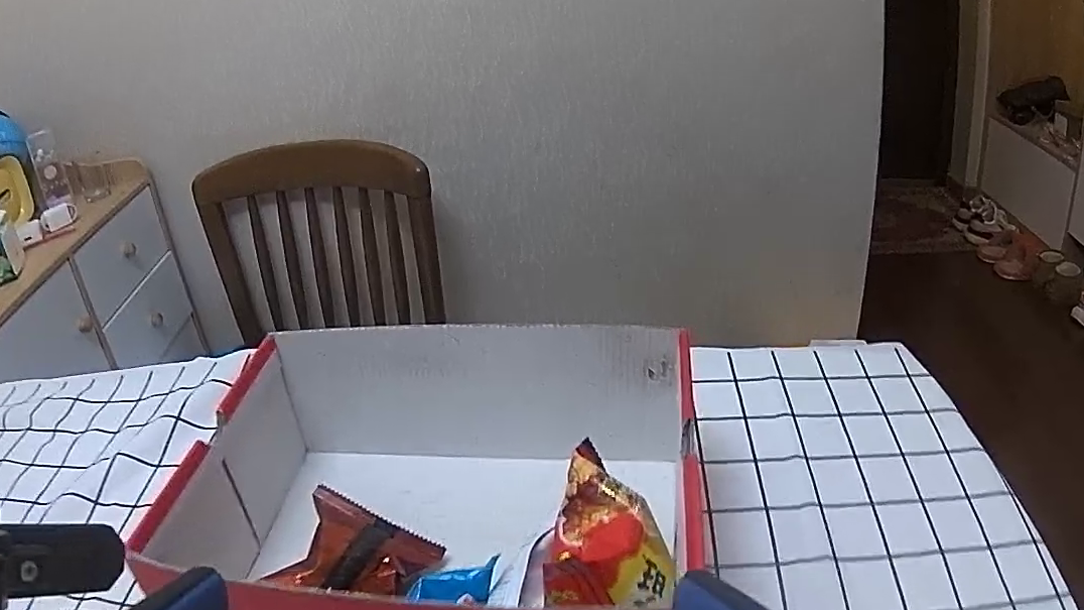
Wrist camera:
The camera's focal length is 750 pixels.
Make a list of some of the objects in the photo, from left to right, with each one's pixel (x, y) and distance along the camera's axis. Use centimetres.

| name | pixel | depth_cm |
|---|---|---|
| brown wooden chair | [349, 226] | 121.7 |
| red yellow snack bag | [353, 549] | 40.6 |
| blue snack bag | [472, 585] | 38.0 |
| red yellow snack bag | [608, 549] | 33.0 |
| shoe | [983, 228] | 210.4 |

